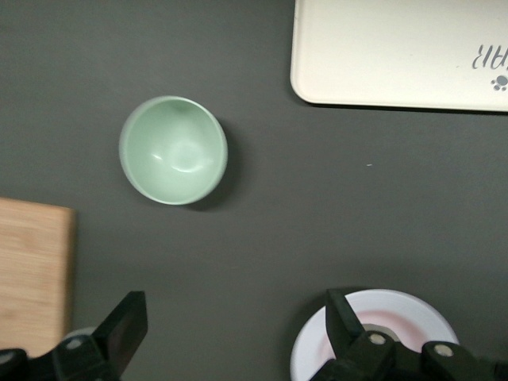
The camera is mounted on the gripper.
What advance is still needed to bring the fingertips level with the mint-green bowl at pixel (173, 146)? 280 mm
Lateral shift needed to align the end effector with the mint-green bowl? left 107 mm
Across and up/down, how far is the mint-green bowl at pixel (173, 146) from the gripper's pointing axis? left 107 mm, up 105 mm
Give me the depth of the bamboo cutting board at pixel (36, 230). 453 mm
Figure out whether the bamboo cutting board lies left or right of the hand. left
